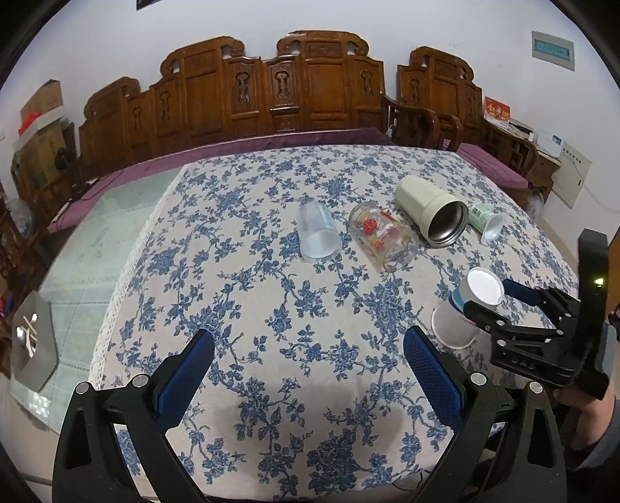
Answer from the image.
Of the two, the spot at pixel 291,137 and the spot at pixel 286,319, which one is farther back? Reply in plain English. Probably the spot at pixel 291,137.
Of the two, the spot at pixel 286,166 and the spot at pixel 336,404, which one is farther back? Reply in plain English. Probably the spot at pixel 286,166.
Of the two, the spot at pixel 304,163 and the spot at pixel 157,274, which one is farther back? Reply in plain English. Probably the spot at pixel 304,163.
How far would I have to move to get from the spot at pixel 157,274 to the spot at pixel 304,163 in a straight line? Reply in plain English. Roughly 0.455 metres in a straight line.
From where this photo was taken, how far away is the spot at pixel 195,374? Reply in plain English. Roughly 0.089 metres from the viewpoint.
